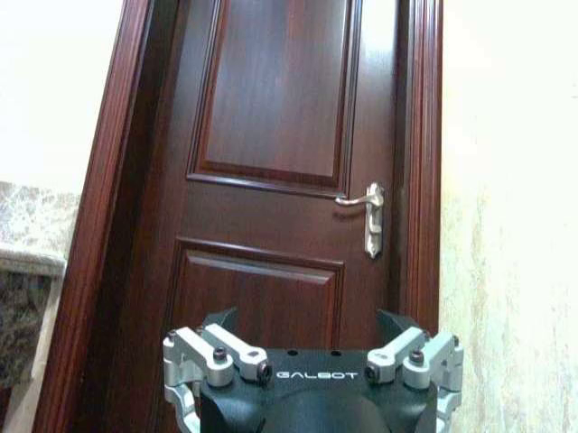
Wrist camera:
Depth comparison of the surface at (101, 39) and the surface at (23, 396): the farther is the surface at (101, 39).
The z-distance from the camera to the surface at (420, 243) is 24.7 inches.
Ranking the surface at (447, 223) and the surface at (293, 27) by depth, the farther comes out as the surface at (293, 27).
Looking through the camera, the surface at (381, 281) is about 28.5 inches away.
